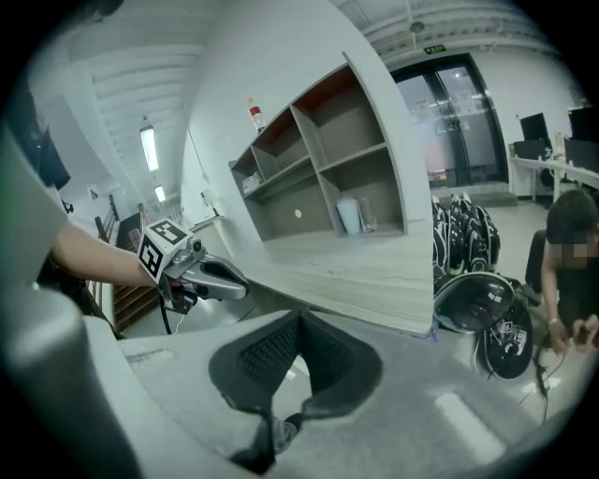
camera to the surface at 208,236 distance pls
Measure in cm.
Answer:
roughly 118.7 cm
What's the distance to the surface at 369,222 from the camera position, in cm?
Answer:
roughly 50.7 cm
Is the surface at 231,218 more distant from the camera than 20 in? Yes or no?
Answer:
yes
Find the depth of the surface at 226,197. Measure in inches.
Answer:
roughly 53.7 in
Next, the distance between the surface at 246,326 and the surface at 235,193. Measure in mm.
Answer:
roughly 1335 mm
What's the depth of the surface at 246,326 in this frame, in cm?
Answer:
roughly 7.1 cm
